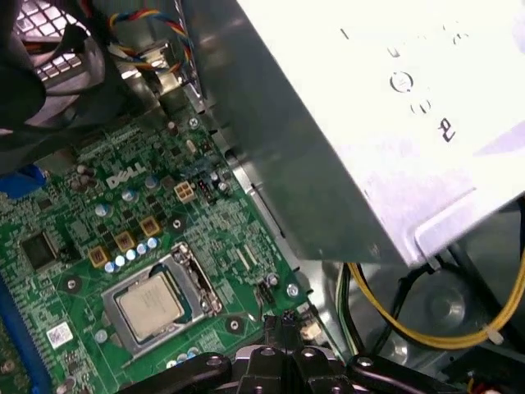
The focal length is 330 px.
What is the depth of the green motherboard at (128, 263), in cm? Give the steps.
Real size ≈ 15.9 cm
Opposite edges: (25, 323), (246, 196)
Size in the image = √((246 − 25)² + (323 − 196)²) = 255 px
Depth = focal length × real size / size in the image = 330 × 15.9 / 255 = 20.6 cm
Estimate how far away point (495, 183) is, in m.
0.083
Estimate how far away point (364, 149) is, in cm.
8.2
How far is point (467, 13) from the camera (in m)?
0.090
